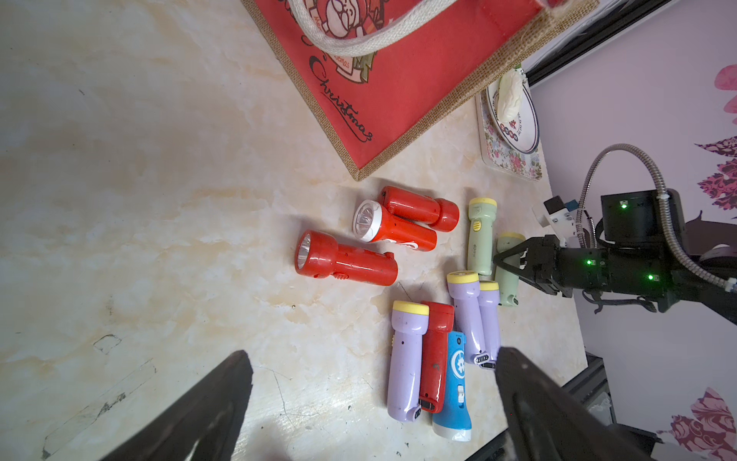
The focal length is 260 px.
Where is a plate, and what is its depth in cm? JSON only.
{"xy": [520, 131], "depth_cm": 61.5}
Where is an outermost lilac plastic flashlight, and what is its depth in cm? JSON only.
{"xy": [410, 314], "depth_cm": 30.8}
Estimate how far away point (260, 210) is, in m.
0.275
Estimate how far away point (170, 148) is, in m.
0.240
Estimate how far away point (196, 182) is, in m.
0.248
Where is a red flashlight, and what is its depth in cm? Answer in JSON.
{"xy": [323, 258], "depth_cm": 25.7}
